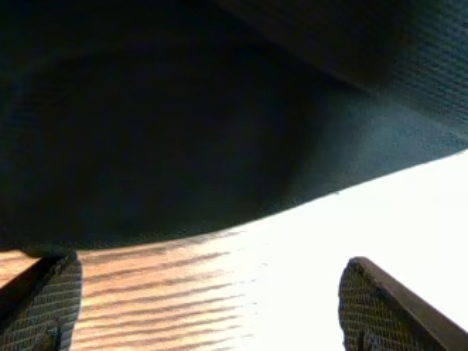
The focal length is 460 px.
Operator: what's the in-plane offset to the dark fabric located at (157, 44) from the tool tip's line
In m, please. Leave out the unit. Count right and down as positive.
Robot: -0.01, -0.04
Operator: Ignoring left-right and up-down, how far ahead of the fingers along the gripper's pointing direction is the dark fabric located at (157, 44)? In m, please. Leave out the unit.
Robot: 0.03
